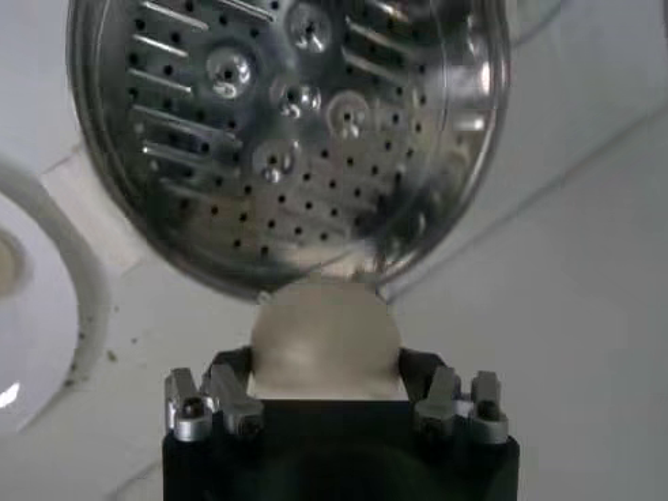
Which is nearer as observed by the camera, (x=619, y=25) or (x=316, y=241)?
(x=316, y=241)

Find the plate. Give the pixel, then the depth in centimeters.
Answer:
[27,381], 46.9 centimeters

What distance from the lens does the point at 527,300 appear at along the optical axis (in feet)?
2.25

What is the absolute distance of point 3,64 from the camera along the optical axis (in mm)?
390

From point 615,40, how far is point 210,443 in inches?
27.73

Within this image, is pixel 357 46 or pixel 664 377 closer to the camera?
pixel 357 46

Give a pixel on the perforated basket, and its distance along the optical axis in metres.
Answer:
[286,138], 0.345 metres

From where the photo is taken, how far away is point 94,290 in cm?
47.2

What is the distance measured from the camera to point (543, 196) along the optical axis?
2.106 ft

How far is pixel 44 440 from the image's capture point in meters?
0.50

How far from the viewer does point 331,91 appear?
0.35 m

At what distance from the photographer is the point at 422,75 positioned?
0.37 meters

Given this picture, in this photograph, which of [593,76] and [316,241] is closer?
[316,241]

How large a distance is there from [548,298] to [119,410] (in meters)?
0.63

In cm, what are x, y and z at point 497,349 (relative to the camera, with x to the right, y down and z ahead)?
(24.8, 15.1, 69.6)

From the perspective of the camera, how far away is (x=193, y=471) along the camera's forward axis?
12.8 cm

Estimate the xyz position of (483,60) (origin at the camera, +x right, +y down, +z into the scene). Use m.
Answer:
(0.109, -0.139, 0.333)

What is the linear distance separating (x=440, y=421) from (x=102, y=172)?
227mm

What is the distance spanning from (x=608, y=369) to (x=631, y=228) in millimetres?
252
